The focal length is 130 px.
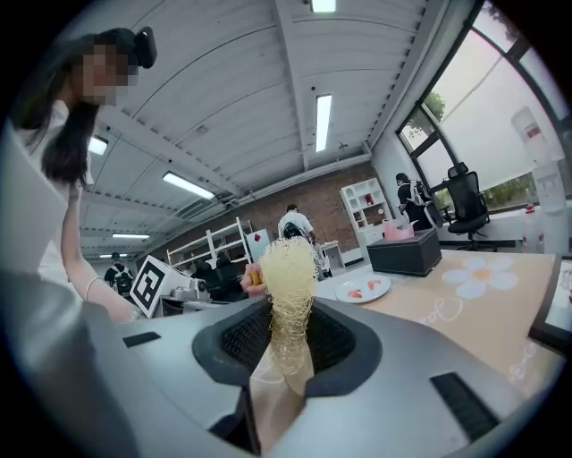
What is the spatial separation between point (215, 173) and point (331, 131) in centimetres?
260.3

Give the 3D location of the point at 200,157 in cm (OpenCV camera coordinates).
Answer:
(-158.6, -131.6, 202.3)

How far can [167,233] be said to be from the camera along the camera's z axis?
12.315ft

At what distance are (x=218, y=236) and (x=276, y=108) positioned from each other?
3366mm

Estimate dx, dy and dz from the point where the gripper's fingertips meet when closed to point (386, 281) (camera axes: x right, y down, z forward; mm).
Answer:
(272, 84, 200)

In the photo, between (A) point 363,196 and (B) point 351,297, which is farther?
(A) point 363,196

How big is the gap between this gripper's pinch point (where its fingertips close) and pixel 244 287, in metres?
2.455

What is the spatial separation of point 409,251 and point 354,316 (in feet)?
1.142

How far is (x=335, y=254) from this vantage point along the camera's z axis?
9.894 ft

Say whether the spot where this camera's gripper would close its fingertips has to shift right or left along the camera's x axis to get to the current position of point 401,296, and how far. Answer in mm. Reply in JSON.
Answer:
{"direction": "right", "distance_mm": 256}

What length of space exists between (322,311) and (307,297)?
1.5 centimetres

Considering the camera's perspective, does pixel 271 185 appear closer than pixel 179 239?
Yes

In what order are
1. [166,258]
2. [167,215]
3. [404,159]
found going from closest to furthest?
[404,159], [167,215], [166,258]

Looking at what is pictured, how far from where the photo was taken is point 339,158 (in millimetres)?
3481

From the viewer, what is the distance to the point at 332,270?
2.991 m

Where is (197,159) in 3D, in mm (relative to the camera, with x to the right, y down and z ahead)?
(-1646, -1293, 2030)

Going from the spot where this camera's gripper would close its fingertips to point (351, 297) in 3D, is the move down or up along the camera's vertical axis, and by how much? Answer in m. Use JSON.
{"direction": "down", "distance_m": 0.123}

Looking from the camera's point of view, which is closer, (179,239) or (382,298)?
(382,298)

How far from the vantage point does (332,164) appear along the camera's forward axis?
320.3 centimetres

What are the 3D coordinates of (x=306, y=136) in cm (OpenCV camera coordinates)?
(32.5, -173.2, 218.3)

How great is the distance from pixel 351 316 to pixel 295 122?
8.919 feet

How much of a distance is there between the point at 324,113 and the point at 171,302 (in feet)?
7.674

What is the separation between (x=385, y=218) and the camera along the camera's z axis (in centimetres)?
305.2

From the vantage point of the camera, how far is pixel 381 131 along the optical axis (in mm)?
2335

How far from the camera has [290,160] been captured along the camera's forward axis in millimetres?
3055

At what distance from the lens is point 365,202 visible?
314.3cm

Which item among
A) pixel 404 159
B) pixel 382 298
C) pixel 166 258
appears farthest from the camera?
pixel 166 258
